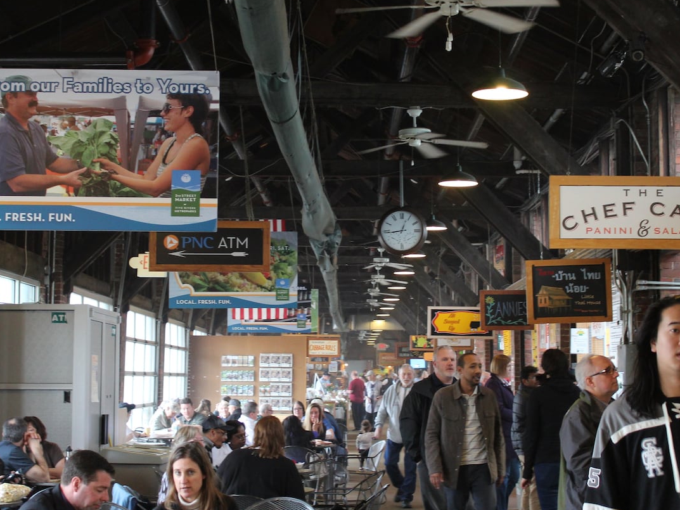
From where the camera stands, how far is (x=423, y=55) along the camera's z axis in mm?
12448

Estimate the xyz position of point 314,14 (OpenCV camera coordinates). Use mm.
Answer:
(-303, -2868, 13123)

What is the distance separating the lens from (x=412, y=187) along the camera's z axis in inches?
832

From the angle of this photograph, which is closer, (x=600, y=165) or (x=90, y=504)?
(x=90, y=504)

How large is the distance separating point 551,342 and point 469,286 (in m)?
9.97

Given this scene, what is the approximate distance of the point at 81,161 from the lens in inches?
354

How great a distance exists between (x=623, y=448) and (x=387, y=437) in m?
12.6

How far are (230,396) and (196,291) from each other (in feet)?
29.4

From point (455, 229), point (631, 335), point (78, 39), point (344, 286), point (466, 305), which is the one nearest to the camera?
point (631, 335)

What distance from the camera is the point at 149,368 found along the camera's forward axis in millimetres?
25764

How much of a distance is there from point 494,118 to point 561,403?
452cm

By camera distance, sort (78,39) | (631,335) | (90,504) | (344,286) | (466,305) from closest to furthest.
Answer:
(90,504), (631,335), (78,39), (466,305), (344,286)

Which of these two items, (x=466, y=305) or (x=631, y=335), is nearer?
(x=631, y=335)

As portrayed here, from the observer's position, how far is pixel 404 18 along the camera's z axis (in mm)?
12148

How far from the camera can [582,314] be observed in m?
11.8

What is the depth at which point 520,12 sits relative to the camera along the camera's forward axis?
36.8 feet

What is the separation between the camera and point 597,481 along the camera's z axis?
3.56 m

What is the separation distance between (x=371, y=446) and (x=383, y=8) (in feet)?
27.5

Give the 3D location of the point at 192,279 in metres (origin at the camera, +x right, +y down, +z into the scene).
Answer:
(-2.37, 0.39, 17.85)

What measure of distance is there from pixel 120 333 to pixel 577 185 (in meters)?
15.2

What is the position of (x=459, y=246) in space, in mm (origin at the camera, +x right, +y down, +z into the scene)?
(2234, -154, 20541)

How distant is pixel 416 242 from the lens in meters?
15.9

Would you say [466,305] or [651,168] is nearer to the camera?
[651,168]
